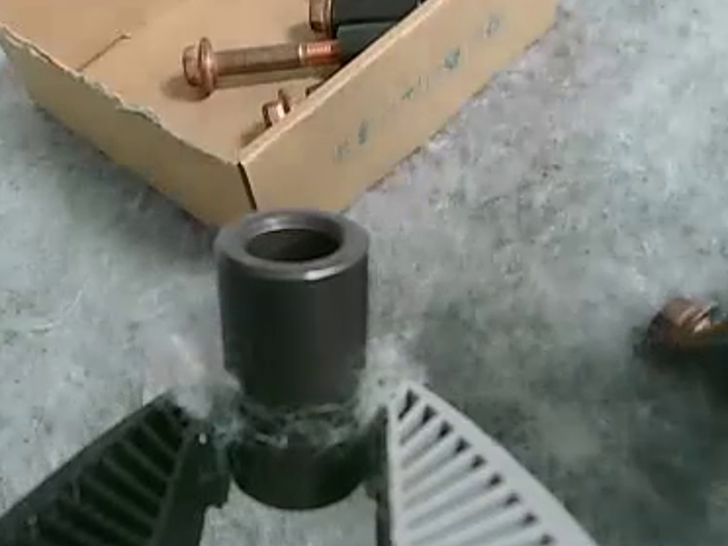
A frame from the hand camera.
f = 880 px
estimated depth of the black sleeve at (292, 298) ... 10.7 cm
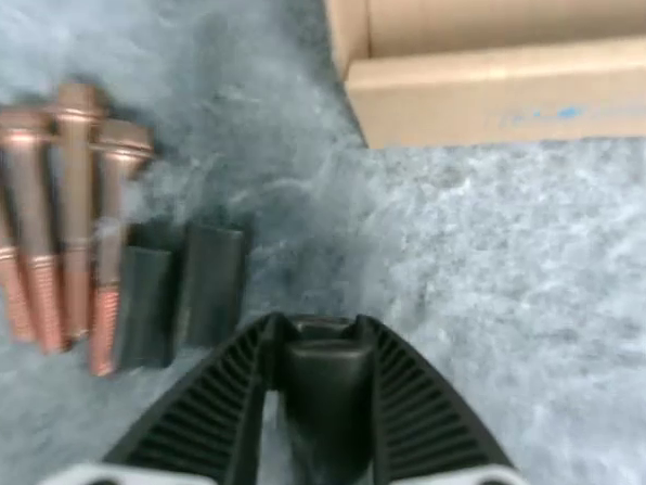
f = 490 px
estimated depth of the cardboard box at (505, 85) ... 8.6 cm
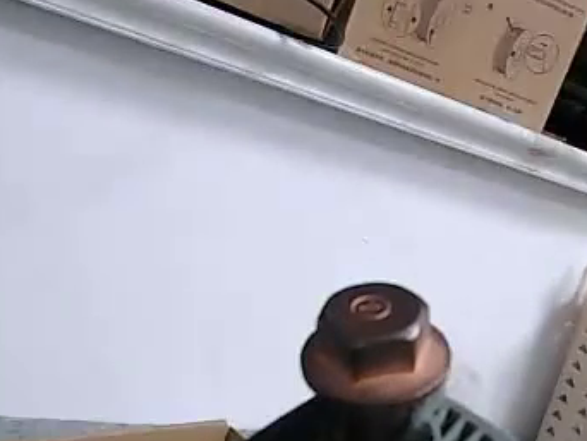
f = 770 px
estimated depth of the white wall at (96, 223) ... 46.9 cm
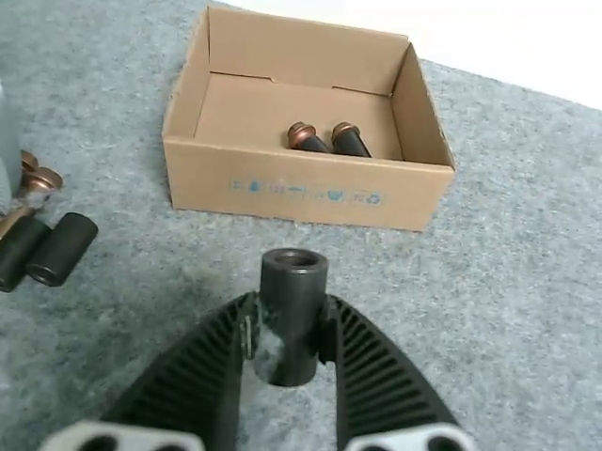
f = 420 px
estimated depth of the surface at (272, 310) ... 12.0 cm
